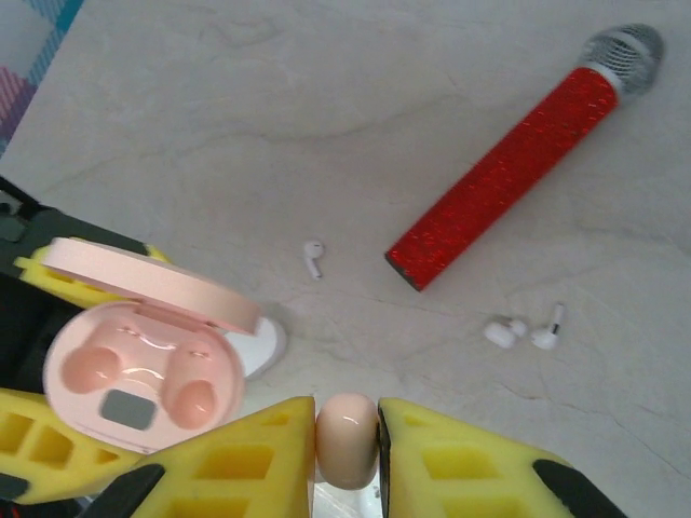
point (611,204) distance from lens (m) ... 0.294
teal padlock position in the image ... Teal padlock not visible.
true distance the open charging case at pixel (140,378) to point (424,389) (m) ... 0.226
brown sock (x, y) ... Not in view.
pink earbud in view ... Yes.
